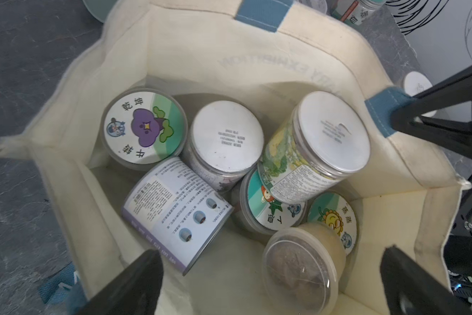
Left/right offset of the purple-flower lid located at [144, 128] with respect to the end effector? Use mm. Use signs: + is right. -117
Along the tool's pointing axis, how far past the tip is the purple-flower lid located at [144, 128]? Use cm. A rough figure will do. 13
